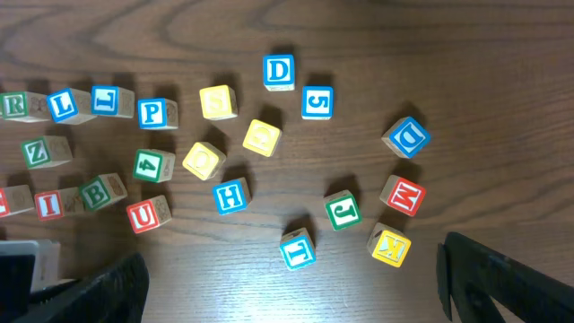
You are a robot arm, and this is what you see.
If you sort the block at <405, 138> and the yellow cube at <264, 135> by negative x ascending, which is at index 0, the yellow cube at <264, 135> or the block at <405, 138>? the block
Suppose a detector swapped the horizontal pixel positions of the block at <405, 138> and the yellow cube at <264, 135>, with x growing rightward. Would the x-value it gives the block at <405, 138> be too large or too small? too small
